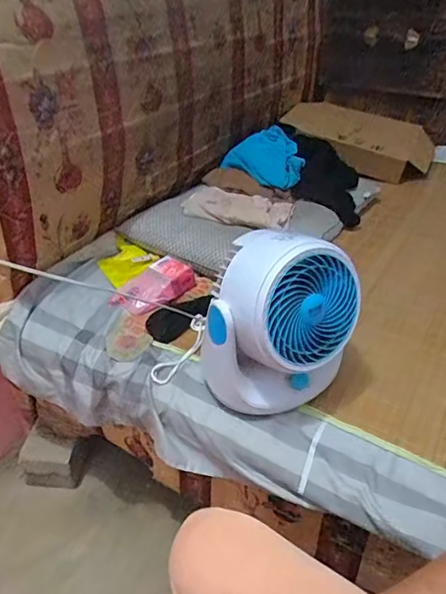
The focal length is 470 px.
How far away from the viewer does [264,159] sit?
4.013 ft

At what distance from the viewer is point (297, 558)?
48.2cm

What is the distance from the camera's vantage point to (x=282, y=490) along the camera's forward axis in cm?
67.2

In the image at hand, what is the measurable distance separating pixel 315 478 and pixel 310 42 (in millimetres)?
1241

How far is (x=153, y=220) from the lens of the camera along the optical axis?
1.09 meters

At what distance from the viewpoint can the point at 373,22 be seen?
1527 millimetres

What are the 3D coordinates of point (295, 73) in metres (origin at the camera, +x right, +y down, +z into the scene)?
(0.224, -0.686, 1.441)

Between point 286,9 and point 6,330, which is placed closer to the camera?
point 6,330

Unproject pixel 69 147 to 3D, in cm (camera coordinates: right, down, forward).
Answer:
(-27.7, -27.0, 84.8)

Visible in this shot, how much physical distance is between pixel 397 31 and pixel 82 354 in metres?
1.37

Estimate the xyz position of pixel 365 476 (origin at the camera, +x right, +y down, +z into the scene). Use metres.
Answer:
(0.200, 0.251, 0.655)

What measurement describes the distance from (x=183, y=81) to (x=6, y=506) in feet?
3.23

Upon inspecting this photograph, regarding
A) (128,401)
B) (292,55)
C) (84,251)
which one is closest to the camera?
(128,401)

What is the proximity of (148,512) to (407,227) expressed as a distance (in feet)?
2.88

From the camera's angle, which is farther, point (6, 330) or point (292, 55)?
point (292, 55)

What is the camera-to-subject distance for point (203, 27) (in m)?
1.03

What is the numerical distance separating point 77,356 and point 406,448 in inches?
21.67

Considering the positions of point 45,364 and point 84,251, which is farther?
point 84,251

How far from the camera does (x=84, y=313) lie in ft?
2.95

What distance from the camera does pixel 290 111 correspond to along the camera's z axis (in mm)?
1607

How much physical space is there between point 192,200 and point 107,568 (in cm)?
79.6

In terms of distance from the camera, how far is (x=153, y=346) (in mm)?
846

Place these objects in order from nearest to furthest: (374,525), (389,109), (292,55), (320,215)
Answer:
1. (374,525)
2. (320,215)
3. (292,55)
4. (389,109)
